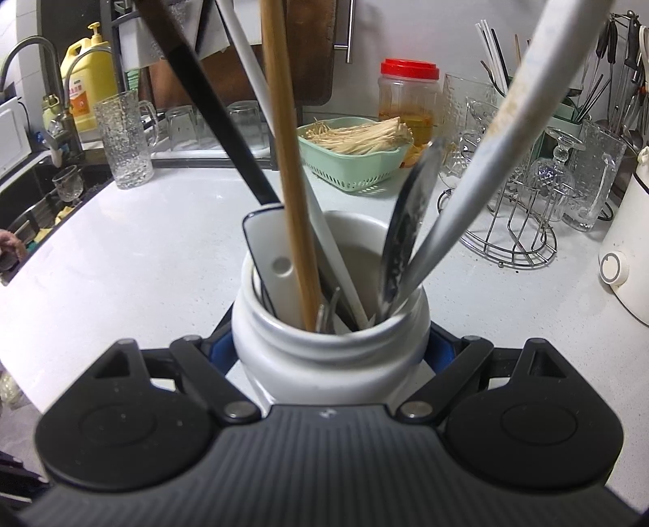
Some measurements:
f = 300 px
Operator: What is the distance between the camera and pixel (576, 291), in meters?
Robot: 0.249 m from the camera.
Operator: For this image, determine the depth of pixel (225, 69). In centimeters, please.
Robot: Looks like 43.0 cm.
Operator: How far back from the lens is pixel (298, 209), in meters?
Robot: It's 0.075 m away.
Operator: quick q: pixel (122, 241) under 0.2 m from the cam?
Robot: No.
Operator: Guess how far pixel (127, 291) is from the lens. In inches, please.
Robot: About 9.9 in.
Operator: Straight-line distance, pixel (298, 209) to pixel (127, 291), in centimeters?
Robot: I'd say 26.7 cm.
